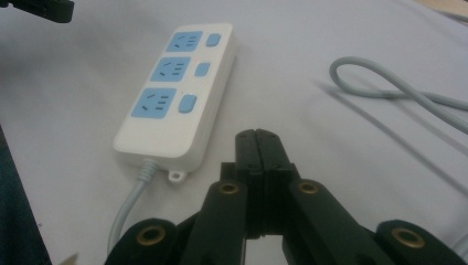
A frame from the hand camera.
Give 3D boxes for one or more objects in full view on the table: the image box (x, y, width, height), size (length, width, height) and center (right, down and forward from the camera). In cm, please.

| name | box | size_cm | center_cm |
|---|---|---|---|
| white power strip | [114, 23, 121, 159] | [16.6, 7.2, 3.9] | [-4.6, -4.0, 23.2] |

